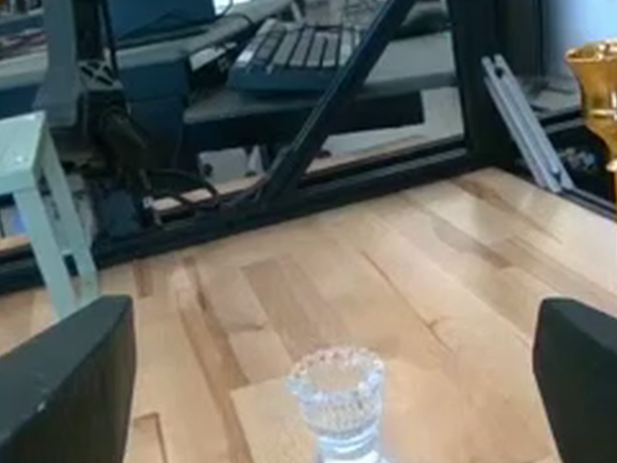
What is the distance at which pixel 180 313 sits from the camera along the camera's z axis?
1.973ft

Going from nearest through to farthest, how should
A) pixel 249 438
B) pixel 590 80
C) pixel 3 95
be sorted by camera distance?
pixel 590 80 → pixel 249 438 → pixel 3 95

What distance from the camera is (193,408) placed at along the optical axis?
0.48 metres

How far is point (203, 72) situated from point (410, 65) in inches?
10.11

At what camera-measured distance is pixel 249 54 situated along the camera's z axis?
0.99 metres

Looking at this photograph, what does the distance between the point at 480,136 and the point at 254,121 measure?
255 millimetres

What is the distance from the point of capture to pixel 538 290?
0.55 metres

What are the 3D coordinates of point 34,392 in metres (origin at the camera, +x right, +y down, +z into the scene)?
(-0.025, 0.015, 0.075)

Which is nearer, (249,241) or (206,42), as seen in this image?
(249,241)

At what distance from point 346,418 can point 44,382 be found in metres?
0.25

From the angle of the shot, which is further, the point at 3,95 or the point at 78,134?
the point at 3,95

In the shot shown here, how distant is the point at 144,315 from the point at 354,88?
0.33 metres

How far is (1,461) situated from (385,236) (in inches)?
24.00

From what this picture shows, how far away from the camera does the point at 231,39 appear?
1077 mm

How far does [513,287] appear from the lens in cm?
55.5

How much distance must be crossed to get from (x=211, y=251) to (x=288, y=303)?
0.439 feet

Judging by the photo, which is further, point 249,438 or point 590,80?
point 249,438

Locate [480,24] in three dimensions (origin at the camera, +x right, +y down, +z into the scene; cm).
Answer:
(15.9, -19.4, 77.5)

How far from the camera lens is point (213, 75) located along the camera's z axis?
1.02 metres

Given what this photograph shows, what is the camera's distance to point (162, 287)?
64.6 cm

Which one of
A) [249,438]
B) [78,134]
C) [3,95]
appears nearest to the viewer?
[249,438]

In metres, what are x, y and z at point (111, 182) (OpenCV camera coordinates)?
(-0.175, -0.043, 0.722)

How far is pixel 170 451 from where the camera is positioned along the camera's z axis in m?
0.45
